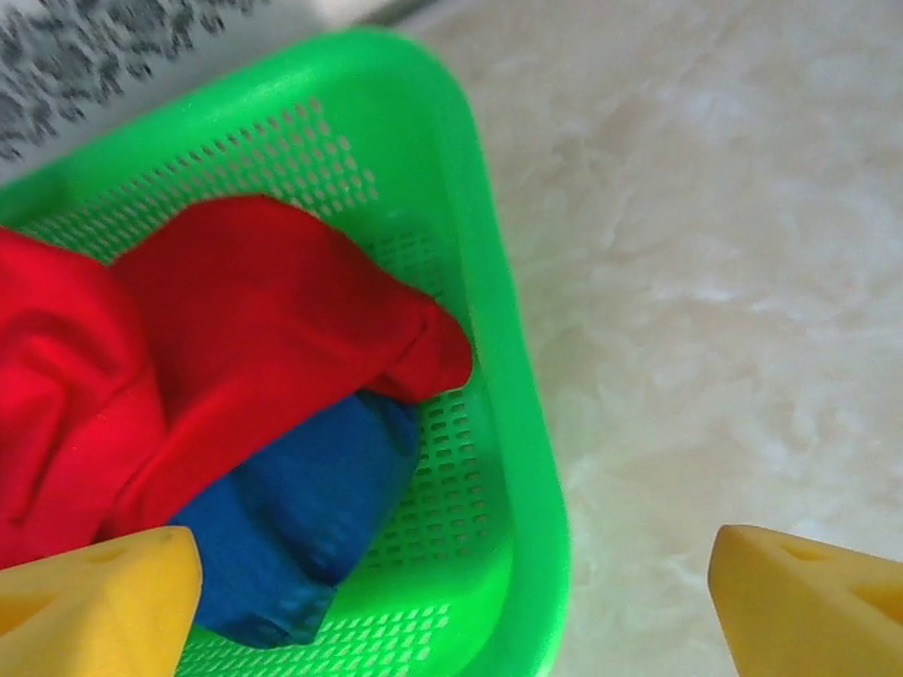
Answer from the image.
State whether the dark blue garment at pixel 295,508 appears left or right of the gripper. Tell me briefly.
Left, as far as I can tell.
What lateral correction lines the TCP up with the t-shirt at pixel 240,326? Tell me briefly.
For the t-shirt at pixel 240,326: 8.8 cm left.
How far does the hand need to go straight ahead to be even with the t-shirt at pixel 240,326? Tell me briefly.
The t-shirt at pixel 240,326 is 14.2 cm ahead.
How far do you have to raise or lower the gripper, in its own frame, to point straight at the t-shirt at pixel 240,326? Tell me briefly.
It's 2.1 cm down.
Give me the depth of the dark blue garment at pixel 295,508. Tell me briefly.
Close to 22.5 cm.
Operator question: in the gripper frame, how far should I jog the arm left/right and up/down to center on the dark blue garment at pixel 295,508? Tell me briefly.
Move 6.4 cm left and 8.5 cm down.
